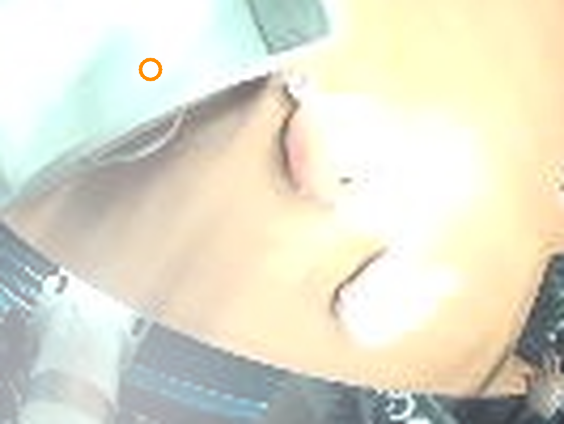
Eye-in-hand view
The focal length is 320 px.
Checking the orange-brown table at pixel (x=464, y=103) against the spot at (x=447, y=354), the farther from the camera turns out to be the spot at (x=447, y=354).
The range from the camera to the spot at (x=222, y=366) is 48.4 cm.
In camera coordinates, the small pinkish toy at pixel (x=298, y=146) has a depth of 31.2 cm.
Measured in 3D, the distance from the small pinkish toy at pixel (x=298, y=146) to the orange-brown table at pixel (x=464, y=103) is 34.1 cm.
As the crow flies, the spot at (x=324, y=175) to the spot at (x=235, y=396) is 40.0 cm.
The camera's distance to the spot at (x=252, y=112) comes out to 35.8 cm.
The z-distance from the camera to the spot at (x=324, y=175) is 31.2 cm.
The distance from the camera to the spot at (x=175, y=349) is 45.6 cm.
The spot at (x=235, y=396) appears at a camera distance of 49.5 cm.
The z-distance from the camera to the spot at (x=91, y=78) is 29.1 cm.
